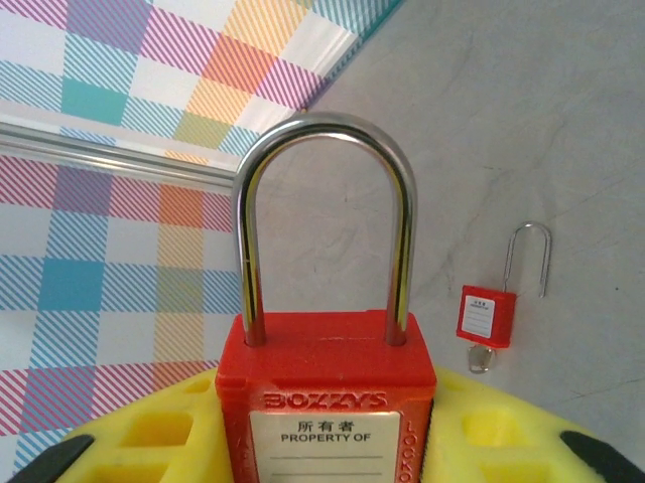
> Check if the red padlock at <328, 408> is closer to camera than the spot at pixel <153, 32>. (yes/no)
Yes
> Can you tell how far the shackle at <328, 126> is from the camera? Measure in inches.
Approx. 2.4 inches
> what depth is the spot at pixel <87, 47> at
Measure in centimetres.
Approx. 53.1 centimetres
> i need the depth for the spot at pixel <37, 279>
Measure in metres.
Approx. 0.625 metres
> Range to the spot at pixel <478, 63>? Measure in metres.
Approx. 0.375 metres
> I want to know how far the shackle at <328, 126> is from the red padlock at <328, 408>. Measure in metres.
Approx. 0.048 metres
